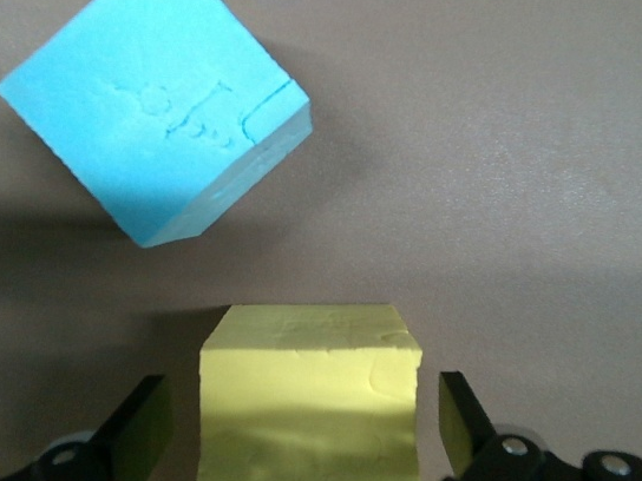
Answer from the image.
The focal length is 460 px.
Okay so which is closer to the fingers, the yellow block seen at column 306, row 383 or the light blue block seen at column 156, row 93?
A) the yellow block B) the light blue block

A)

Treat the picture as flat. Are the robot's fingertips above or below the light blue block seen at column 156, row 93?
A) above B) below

B)

